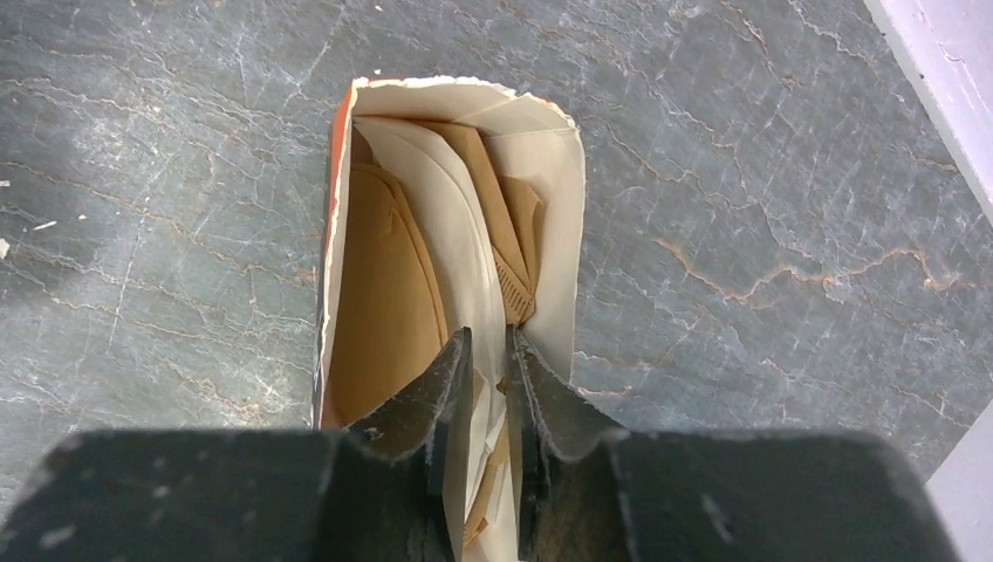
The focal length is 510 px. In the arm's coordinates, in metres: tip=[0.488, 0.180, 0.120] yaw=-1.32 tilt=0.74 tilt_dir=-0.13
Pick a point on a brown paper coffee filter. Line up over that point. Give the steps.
Brown paper coffee filter: pixel (391, 333)
Where the gripper would land: (474, 325)
Gap right in the picture ~ -0.022 m
Gap up in the picture ~ -0.011 m
Picture right, in the arm's axes = (cos(yaw), sin(yaw)) = (cos(-1.32), sin(-1.32)) = (0.248, -0.969)
Picture up, in the arm's axes = (-sin(yaw), cos(yaw)) = (0.969, 0.248)
Move = gap right * picture right + gap up * picture up = -0.022 * (0.248, -0.969) + (-0.011) * (0.969, 0.248) = (-0.016, 0.019) m
Target = tip + move = (0.488, 0.180) + (-0.016, 0.019) = (0.472, 0.199) m
Distance to move = sqrt((-0.016)**2 + 0.019**2) = 0.025 m
Lined up before the move (within 0.02 m)? 0.025 >= 0.02, so no
